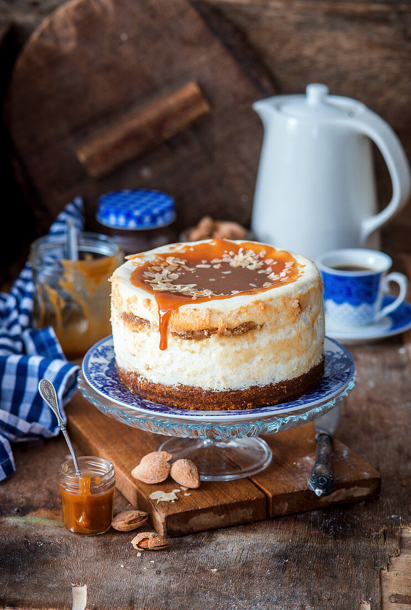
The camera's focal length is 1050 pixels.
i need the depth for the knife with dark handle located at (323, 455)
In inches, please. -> 36.6
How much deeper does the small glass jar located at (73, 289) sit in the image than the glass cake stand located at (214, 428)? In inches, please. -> 11.9
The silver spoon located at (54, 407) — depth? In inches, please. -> 35.9
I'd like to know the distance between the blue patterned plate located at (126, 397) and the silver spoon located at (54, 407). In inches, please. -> 2.5
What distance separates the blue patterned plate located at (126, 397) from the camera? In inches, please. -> 35.7
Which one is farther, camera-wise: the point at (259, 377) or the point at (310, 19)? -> point at (310, 19)
